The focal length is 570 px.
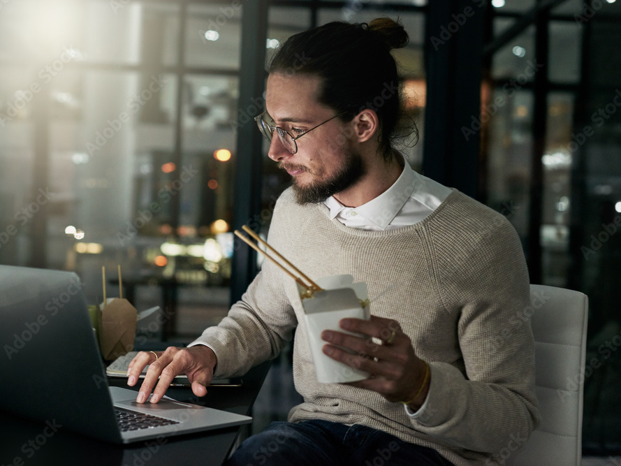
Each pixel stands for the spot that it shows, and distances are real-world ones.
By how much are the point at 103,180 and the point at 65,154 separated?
0.40 m

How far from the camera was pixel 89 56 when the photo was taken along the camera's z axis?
4.89 m

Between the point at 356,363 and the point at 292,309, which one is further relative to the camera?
the point at 292,309

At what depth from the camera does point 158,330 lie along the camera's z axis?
4.11m

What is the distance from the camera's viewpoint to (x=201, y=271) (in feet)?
15.0

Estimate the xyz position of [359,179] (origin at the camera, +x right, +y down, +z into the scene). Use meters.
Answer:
(0.13, -0.14, 1.46)

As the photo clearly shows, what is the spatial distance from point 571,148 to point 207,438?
2.95 meters

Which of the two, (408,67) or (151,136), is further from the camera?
(151,136)

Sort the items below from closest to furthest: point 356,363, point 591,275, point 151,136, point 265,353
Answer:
point 356,363 < point 265,353 < point 591,275 < point 151,136

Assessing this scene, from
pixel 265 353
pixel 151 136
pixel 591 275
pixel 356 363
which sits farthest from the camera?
pixel 151 136

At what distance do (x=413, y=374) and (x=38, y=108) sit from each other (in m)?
4.82

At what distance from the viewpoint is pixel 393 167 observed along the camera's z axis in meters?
1.50

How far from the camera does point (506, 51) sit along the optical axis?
3.48 meters

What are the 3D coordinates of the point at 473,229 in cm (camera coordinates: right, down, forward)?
(37, -1, 129)

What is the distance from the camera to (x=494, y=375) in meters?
1.16

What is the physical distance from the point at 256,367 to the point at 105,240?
139 inches

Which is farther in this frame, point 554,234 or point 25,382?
point 554,234

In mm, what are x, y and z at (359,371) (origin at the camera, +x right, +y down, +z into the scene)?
(74, 209, 855)

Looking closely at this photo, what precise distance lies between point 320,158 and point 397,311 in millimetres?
439

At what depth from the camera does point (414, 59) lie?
327 centimetres

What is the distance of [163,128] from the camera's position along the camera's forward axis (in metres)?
4.76

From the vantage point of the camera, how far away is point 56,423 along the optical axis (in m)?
0.96

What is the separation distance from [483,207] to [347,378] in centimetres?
69
